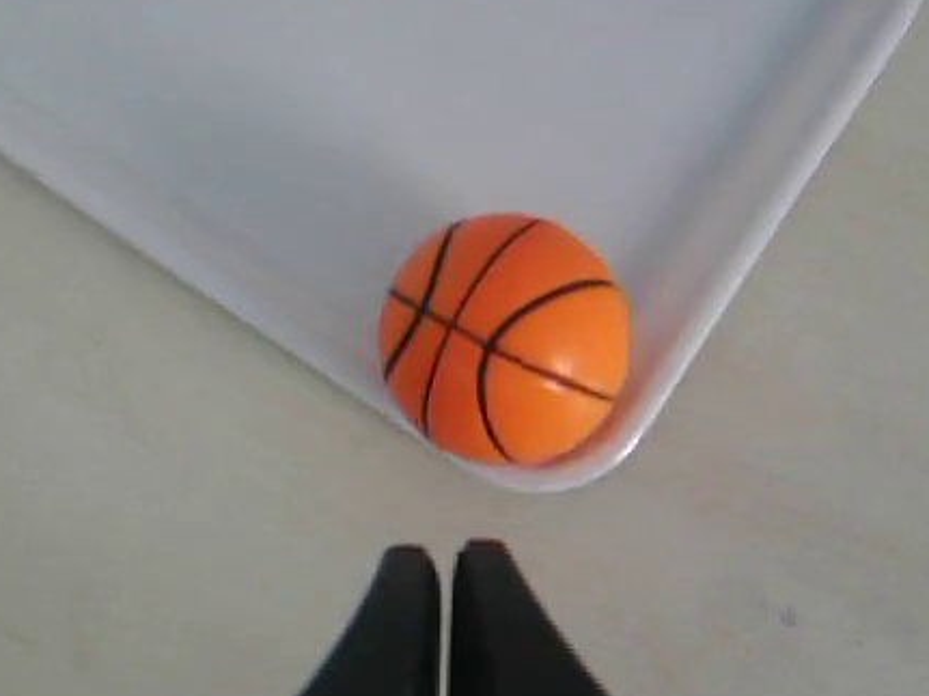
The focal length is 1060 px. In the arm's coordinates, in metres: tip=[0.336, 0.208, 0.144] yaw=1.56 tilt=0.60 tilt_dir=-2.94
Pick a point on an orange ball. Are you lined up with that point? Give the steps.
Orange ball: pixel (507, 339)
Where the gripper would land if lowered vertically: (522, 604)
Gap right in the image ≈ 0.000 m
Gap up in the image ≈ 0.054 m
Image right, in the arm's axes = (cos(yaw), sin(yaw)) = (cos(1.56), sin(1.56)) = (0.011, 1.000)
Image up, in the arm's axes = (-sin(yaw), cos(yaw)) = (-1.000, 0.011)
Move = gap right × image right + gap up × image up = 0.000 × (0.011, 1.000) + 0.054 × (-1.000, 0.011) = (-0.054, 0.001) m
Goal = tip + move = (0.336, 0.208) + (-0.054, 0.001) = (0.282, 0.209) m
Distance to move = √((-0.054)² + 0.001²) = 0.054 m
Lined up (within 0.02 m)? 0.054 ≥ 0.02, so no
